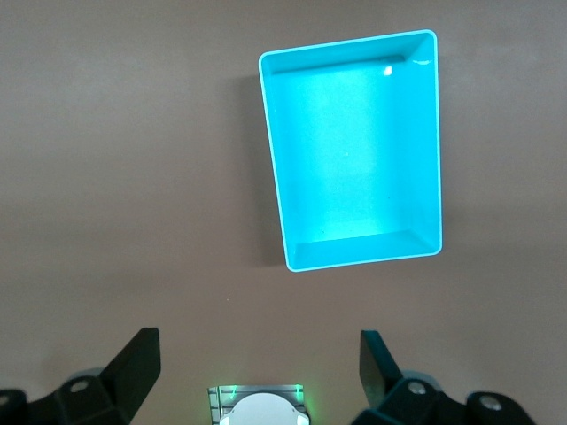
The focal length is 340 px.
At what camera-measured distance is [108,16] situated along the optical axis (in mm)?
544

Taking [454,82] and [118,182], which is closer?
[454,82]

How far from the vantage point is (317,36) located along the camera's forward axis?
55.1cm

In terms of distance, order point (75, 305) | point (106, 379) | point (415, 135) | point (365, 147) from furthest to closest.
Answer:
point (75, 305) > point (365, 147) > point (415, 135) > point (106, 379)

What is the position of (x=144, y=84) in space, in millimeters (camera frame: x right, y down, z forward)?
(-235, -216, 569)

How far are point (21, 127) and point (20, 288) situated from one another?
308 millimetres

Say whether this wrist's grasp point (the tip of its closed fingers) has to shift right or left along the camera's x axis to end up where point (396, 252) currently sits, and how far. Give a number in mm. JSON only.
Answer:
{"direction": "right", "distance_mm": 187}

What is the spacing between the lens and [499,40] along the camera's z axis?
550mm

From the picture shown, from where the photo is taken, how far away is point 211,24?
547 mm

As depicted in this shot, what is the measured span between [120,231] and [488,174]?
2.204 feet

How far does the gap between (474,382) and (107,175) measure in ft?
2.710

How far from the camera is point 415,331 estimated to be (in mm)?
674

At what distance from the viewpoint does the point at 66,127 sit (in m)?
0.586

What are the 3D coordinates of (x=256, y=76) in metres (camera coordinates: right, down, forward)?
(-0.048, -0.228, 0.566)

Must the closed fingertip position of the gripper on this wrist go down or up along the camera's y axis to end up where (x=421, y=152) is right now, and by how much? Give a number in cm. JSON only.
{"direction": "up", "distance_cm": 15.6}

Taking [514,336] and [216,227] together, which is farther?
[514,336]

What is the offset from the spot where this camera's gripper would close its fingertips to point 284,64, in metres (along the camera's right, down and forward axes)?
(0.009, -0.286, 0.353)

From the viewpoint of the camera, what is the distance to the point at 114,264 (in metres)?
0.644

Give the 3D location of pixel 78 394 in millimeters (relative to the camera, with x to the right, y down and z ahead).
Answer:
(-62, 54, 102)

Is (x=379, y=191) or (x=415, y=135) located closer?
(x=415, y=135)

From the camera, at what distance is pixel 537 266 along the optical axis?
0.640 metres

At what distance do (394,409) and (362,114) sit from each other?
542mm

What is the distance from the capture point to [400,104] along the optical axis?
1.876 ft

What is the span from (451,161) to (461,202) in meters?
0.077

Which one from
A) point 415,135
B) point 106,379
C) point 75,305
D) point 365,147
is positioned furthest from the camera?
point 75,305

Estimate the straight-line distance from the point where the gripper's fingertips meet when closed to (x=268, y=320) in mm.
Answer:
528

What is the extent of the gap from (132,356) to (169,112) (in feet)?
1.728
